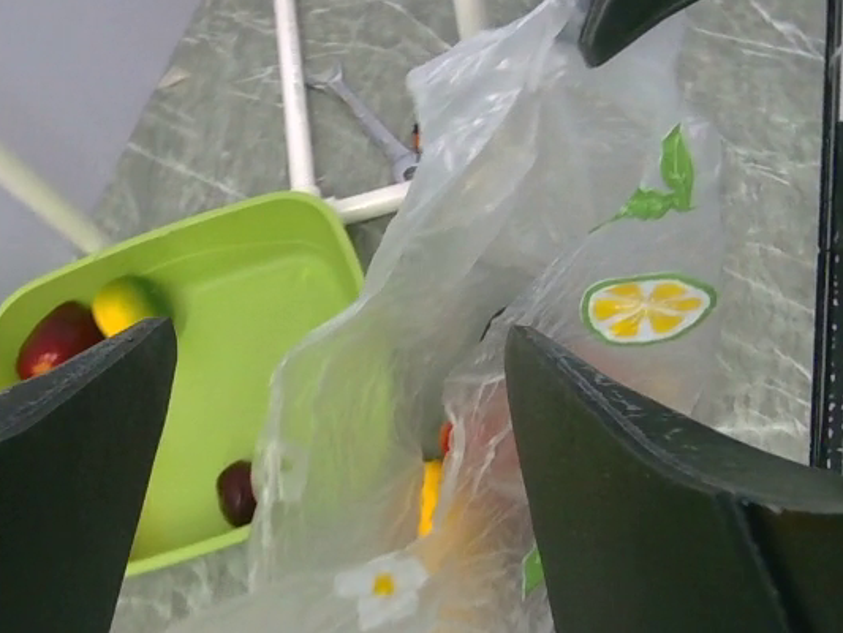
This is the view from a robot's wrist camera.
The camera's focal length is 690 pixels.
Report fingertip-to-bag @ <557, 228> range. Roughly is fine. Spell it out.

Seven inches.

State the distance between the gripper fingertips and the dark maroon fruit @ <231, 494>. Roughly is fine. Spell it out.

Seventeen inches.

